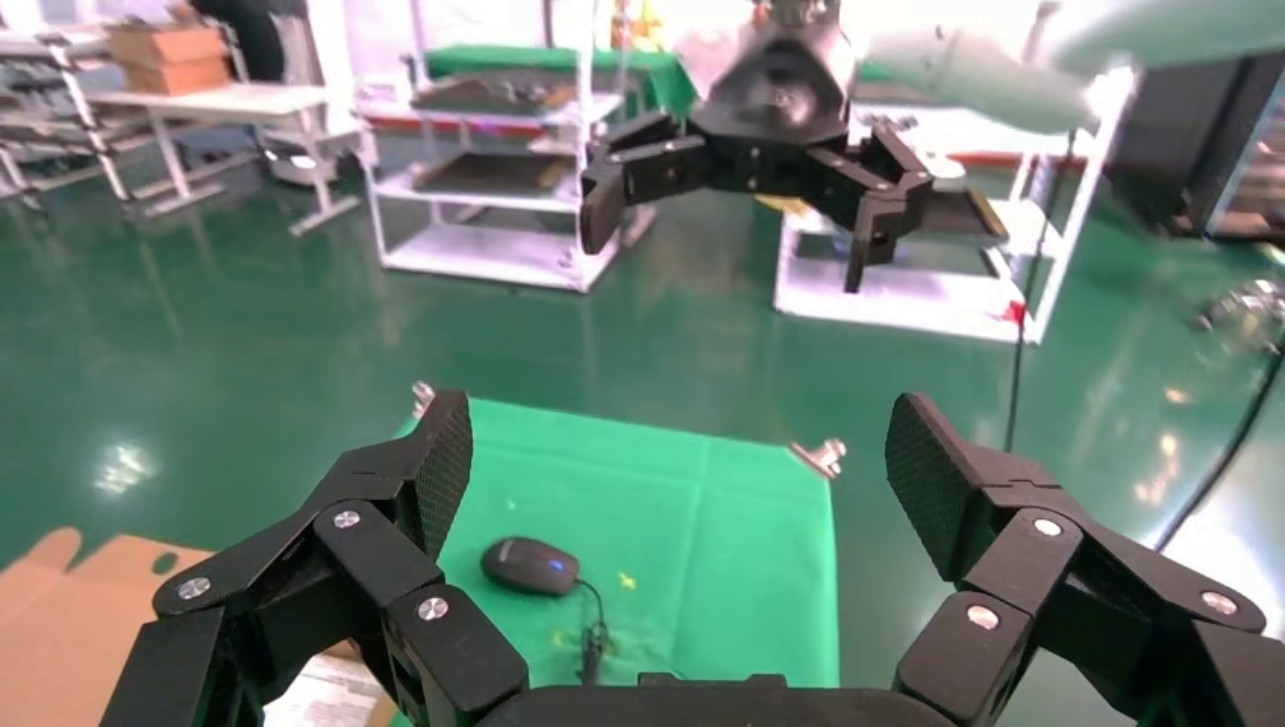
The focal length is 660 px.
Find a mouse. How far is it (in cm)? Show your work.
Position in the image: (528, 567)
Edge pixels: (484, 554), (578, 578)
Size in pixels = sqrt((578 - 484)^2 + (578 - 554)^2) = 97 px
Actual size: about 9.7 cm
Depth = focal length * actual size / size in pixels = 660 * 9.7 / 97 = 66.0 cm
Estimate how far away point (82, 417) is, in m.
1.790
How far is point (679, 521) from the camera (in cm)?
72.7
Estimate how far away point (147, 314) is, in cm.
219.7
